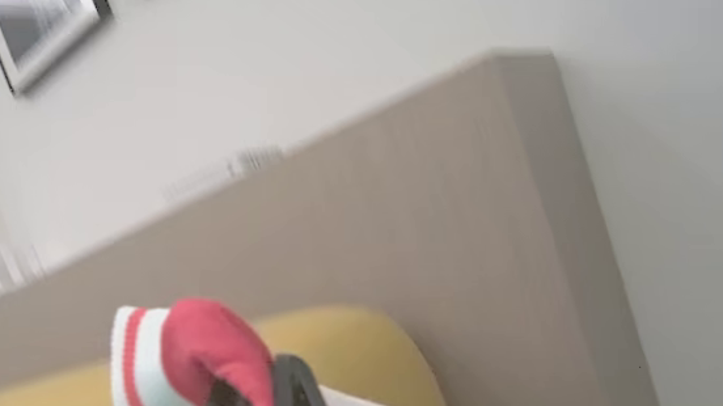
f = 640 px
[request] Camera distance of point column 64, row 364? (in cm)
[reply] 130.9 centimeters
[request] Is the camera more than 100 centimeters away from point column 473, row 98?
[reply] no
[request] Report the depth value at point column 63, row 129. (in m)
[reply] 1.552 meters
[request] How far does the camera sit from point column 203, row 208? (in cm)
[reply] 103.3 centimeters
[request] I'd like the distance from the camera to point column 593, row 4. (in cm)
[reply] 97.9 centimeters
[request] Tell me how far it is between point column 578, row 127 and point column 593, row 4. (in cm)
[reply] 16.2 centimeters
